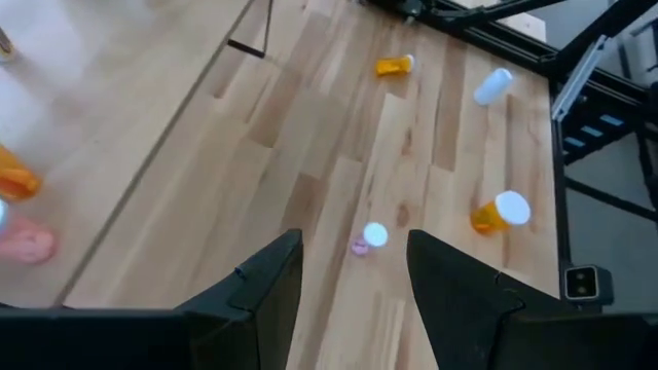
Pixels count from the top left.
### Compare the pinkish bottle seen at (28, 246) and the white cap seen at (512, 206): which one is farther from the gripper's fingertips?
The white cap

### To get the orange bottle seen at (19, 181) over to the white cap seen at (512, 206), would it have to go right or left in the image?
Right

### The white cap seen at (512, 206) is the target. Does the orange bottle seen at (19, 181) need to go farther from the camera or closer to it to reach it? Answer with one word.
Farther

